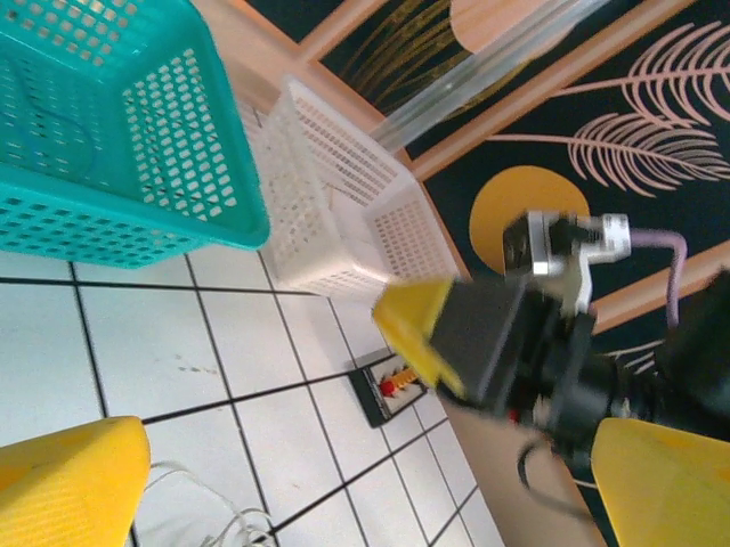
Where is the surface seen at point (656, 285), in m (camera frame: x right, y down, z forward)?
(0.403, 0.013, 0.614)

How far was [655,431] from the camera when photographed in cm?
8.3

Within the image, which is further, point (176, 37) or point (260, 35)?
point (260, 35)

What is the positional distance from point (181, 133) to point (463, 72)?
20.86 inches

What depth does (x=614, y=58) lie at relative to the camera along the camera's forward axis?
65.4 centimetres

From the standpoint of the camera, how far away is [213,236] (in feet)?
0.883

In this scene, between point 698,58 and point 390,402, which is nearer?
point 390,402

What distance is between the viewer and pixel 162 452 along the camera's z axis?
0.290 m

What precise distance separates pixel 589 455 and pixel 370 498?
0.842 feet

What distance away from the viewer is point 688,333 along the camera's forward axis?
229 millimetres

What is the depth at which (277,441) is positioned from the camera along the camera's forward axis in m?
0.375

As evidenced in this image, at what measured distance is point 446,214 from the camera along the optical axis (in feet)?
2.525

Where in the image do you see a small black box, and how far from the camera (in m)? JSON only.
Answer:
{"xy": [388, 388], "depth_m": 0.521}

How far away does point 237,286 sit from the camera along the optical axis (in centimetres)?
42.9

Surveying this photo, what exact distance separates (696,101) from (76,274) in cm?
74.8

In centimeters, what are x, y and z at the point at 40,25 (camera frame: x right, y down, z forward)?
(-25.1, -19.5, 34.8)

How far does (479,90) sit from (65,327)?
2.269 ft

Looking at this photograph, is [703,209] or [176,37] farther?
[703,209]
